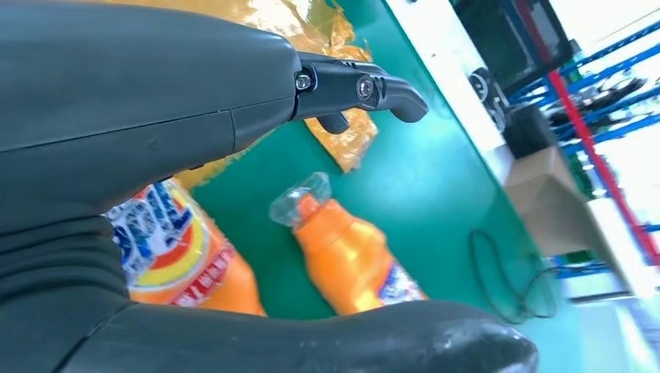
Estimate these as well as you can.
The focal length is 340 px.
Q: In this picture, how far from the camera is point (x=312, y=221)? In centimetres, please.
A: 29.7
